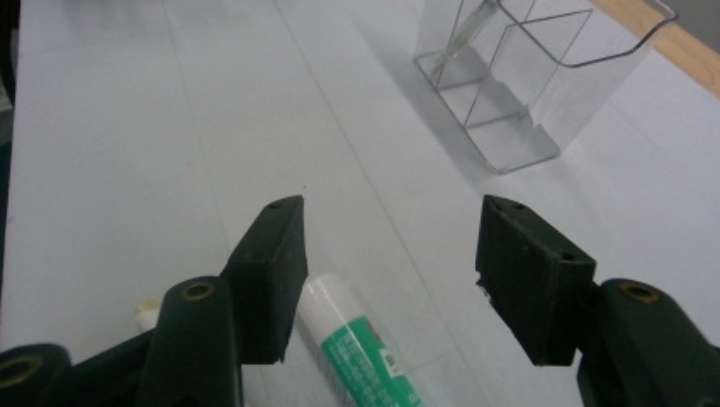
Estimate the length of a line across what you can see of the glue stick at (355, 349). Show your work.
True span ≈ 2.3 cm
Edge pixels: (332, 365), (377, 336)
Span in the image = sqrt((377 - 332)^2 + (365 - 336)^2) = 54 px
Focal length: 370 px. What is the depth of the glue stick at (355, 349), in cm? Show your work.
Distance from the camera = focal length * true span / span in the image = 370 * 2.3 / 54 = 15.8 cm
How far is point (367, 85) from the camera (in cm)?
28.1
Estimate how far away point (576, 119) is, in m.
0.217
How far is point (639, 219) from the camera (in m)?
0.232
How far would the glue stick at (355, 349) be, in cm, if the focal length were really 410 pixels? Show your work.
Distance from the camera = focal length * true span / span in the image = 410 * 2.3 / 54 = 17.5 cm
